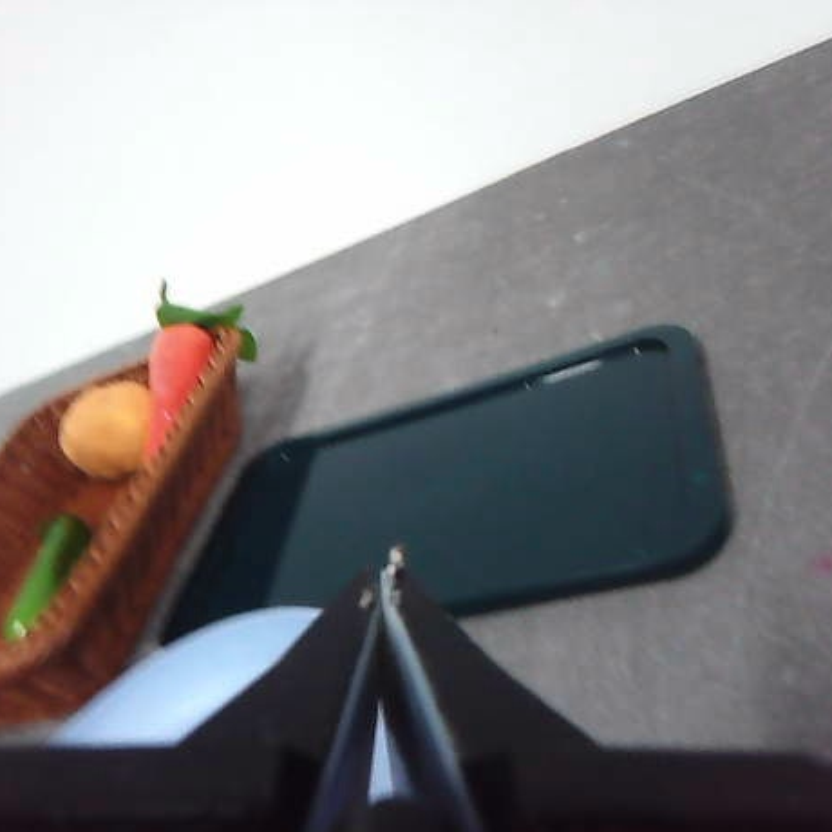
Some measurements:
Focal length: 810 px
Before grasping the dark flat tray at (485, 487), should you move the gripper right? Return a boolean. true
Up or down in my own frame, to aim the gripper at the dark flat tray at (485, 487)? down
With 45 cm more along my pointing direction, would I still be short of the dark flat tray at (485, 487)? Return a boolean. false
